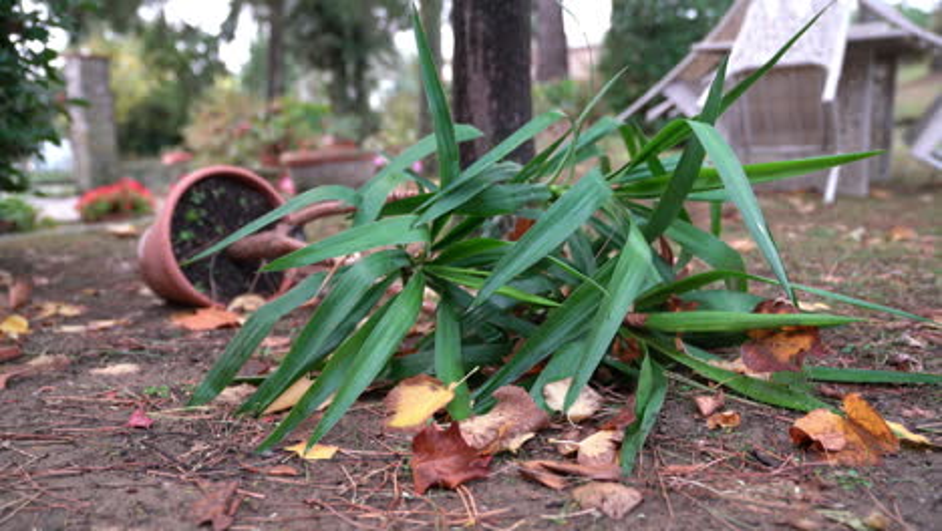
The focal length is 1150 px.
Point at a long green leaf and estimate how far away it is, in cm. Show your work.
Position in the image: (735, 320)
Opposite edges: (645, 322), (858, 320)
Size in pixels = sqrt((858 - 645)^2 + (322 - 320)^2) = 213 px
Real size: about 26.4 cm
Depth = focal length * real size / size in pixels = 1150 * 26.4 / 213 = 142.5 cm
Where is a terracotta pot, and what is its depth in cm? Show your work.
Position in the image: (162, 234)
Opposite edges: (151, 288), (240, 167)
Size in pixels = sqrt((240 - 151)^2 + (288 - 167)^2) = 150 px
Real size: about 26.4 cm
Depth = focal length * real size / size in pixels = 1150 * 26.4 / 150 = 202.4 cm
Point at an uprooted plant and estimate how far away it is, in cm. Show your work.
Position in the image: (542, 274)
Opposite edges: (198, 256), (916, 316)
Size in pixels = sqrt((916 - 198)^2 + (316 - 256)^2) = 721 px
Real size: about 91.2 cm
Depth = focal length * real size / size in pixels = 1150 * 91.2 / 721 = 145.5 cm
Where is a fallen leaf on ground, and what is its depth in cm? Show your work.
Position in the image: (846, 433)
Opposite edges: (790, 429), (898, 441)
Size in pixels = sqrt((898 - 790)^2 + (441 - 429)^2) = 109 px
Real size: about 12.3 cm
Depth = focal length * real size / size in pixels = 1150 * 12.3 / 109 = 129.8 cm
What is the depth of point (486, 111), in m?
2.077
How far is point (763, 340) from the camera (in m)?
1.425
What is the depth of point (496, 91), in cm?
207.0
